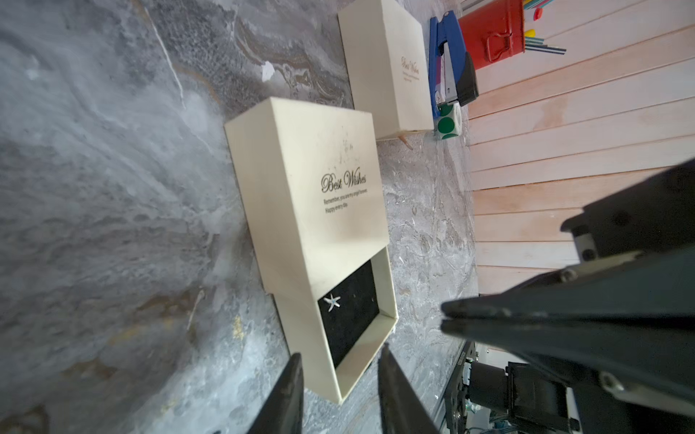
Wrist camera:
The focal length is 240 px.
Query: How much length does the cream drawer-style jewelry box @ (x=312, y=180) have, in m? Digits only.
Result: 0.141
